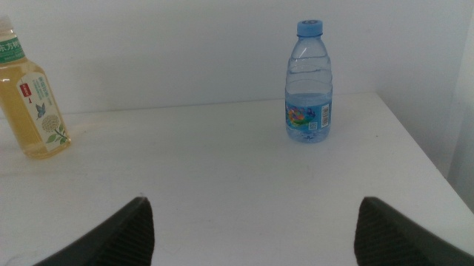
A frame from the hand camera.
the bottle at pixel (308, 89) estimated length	17 cm.
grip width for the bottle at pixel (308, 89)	6 cm.
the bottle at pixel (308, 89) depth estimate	45 cm.
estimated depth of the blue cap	43 cm.
